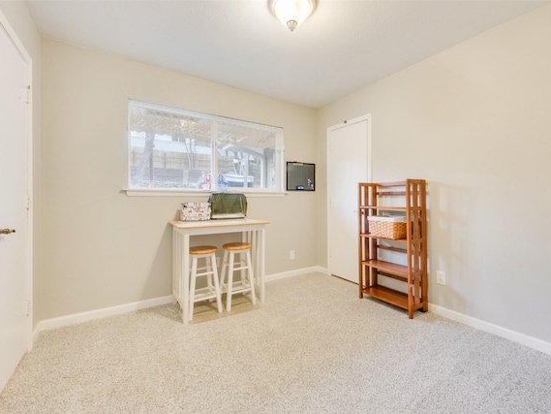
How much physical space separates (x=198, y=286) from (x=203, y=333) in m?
0.80

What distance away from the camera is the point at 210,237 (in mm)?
2892

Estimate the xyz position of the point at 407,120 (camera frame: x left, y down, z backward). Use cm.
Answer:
(-138, -90, -260)

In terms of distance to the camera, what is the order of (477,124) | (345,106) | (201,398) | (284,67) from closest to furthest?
(201,398), (477,124), (284,67), (345,106)

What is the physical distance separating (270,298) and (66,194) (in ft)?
7.06

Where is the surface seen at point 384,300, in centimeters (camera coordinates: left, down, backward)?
(-110, 93, -251)

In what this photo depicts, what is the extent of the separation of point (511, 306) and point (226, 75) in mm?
3360

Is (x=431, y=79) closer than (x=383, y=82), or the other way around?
(x=431, y=79)

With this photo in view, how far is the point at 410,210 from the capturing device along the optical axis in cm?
226

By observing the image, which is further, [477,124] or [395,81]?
[395,81]

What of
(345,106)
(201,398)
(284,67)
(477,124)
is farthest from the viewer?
(345,106)

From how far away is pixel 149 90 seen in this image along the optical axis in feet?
8.56

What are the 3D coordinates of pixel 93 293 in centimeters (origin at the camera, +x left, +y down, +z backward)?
(165, 78, -237)

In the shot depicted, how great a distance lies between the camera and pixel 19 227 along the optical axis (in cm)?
174

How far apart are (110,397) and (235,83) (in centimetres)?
298

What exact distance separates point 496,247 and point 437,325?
81 cm

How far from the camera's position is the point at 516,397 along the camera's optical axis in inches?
53.0

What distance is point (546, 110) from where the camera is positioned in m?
1.72

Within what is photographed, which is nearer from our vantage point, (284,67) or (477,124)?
(477,124)

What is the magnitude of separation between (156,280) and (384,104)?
312cm

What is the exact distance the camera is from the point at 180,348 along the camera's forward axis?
6.19ft

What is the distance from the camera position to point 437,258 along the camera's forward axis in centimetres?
237

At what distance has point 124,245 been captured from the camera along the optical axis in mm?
2501
